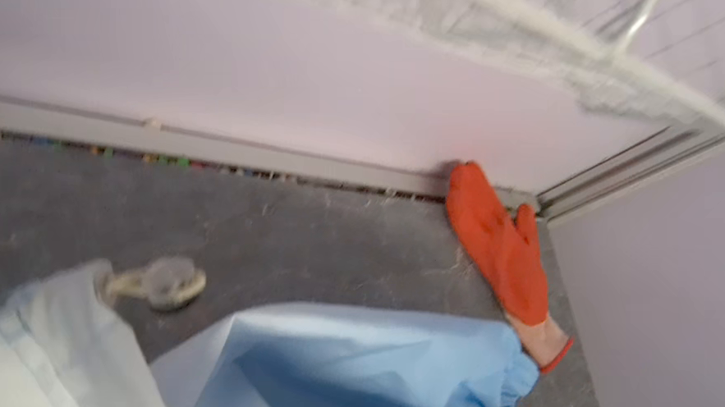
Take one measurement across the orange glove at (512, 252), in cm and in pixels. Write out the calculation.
True size ≈ 17.3 cm
Opposite edges: (457, 166), (548, 307)
Apparent size = √((548 − 457)² + (307 − 166)²) = 168 px
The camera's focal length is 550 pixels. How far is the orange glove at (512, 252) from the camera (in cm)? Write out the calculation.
Depth = focal length × true size / apparent size = 550 × 17.3 / 168 = 56.6 cm
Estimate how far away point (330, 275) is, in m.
0.462
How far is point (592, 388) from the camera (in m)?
0.630
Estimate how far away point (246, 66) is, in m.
0.391
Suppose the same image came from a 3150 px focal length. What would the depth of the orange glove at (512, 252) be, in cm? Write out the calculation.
Depth = focal length × true size / apparent size = 3150 × 17.3 / 168 = 324.4 cm
